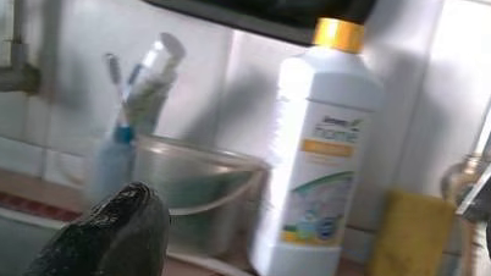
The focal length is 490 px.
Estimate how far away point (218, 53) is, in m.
0.49
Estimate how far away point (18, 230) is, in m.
0.47
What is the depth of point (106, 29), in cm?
50.6
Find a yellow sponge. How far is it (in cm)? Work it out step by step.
Location: (414, 232)
Edge pixels: (380, 230), (442, 249)
Size in the image = √((442 − 380)² + (249 − 230)²) = 65 px
Real size ≈ 6.0 cm
Depth = focal length × real size ÷ size in the image = 490 × 6.0 ÷ 65 = 45.2 cm
